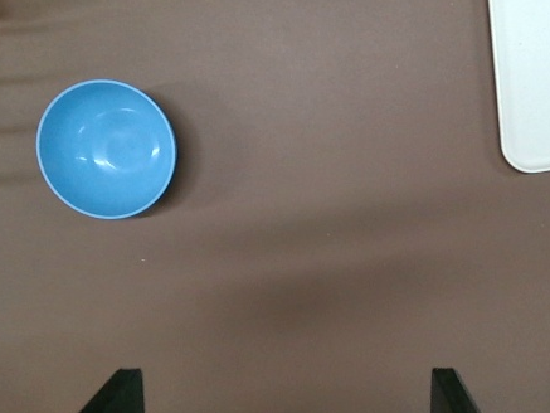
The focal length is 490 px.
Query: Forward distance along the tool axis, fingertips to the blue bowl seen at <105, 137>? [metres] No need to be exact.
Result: 0.35 metres in the pointing direction.
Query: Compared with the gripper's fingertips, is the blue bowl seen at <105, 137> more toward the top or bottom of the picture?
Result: The blue bowl seen at <105, 137> is closer to the top edge than the gripper's fingertips.
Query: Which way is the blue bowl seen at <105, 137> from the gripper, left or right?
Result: Left, I think.
